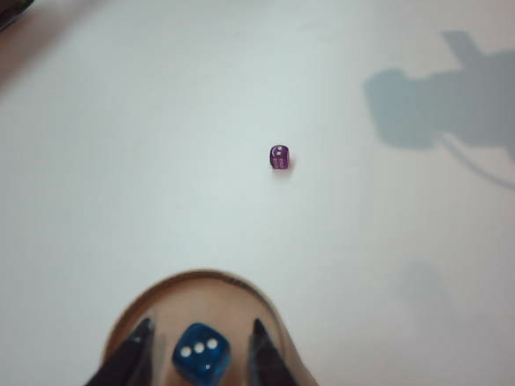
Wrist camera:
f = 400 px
> In the direction the gripper is pointing, how far off is the purple die? (in cm) Number only.
17.5
> Find: distance between gripper tips and the blue dice. (in cm) Number only.
1.1
> Which way is the purple die from the gripper, left or right?
right
